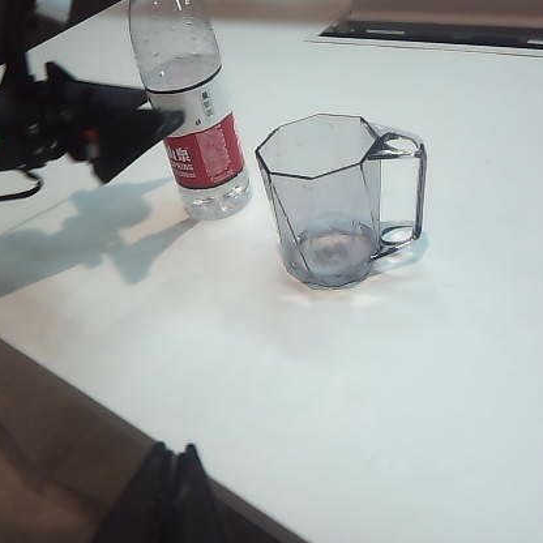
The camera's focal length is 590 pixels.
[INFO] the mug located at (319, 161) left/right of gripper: right
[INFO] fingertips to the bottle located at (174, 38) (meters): 0.378
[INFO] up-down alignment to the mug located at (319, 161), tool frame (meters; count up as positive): -0.093
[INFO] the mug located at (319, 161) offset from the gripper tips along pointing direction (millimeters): 330
